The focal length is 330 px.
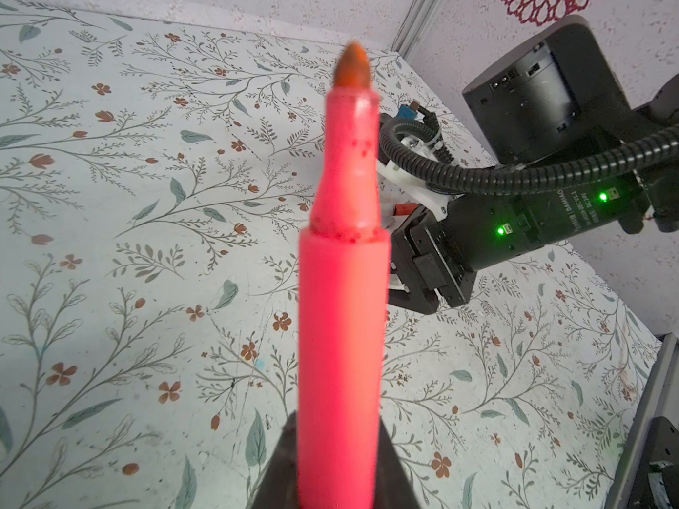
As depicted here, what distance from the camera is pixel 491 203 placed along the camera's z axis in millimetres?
232

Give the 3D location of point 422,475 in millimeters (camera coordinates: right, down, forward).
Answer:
(65, 161, 263)

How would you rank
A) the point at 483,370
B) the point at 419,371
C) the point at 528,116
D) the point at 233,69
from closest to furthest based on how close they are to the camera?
the point at 528,116 → the point at 419,371 → the point at 483,370 → the point at 233,69

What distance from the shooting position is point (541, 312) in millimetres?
437

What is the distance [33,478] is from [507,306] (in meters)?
0.45

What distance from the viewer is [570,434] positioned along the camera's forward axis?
1.140ft

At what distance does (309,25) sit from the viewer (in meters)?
0.61

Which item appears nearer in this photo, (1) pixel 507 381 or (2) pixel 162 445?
(2) pixel 162 445

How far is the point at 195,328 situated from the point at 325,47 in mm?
542

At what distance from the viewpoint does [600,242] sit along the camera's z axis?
1.914ft

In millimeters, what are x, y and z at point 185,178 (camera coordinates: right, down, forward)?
(-150, -69, 317)

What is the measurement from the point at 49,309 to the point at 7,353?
3.0 centimetres

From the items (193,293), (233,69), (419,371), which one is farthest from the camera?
(233,69)

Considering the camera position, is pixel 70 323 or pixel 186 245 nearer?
pixel 70 323

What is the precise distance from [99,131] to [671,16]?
739mm

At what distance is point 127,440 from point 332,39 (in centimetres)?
69.1

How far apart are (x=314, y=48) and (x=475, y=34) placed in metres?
0.34

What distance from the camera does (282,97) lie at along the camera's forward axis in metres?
0.46

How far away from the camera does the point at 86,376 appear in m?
0.21

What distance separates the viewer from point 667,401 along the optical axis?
1.447 ft

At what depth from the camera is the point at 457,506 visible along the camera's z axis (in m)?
0.26

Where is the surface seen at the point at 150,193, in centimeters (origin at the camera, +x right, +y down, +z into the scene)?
(-17.0, -5.1, 29.3)

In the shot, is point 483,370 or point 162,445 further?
point 483,370
